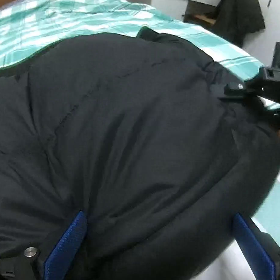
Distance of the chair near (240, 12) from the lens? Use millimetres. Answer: 1276 millimeters.
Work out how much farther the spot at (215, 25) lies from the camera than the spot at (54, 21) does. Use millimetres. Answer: 753 millimeters.
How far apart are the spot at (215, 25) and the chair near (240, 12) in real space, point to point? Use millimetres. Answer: 295 millimeters.
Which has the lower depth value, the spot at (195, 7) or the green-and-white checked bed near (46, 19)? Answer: The green-and-white checked bed near (46, 19).
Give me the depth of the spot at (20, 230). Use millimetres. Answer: 100 millimeters.
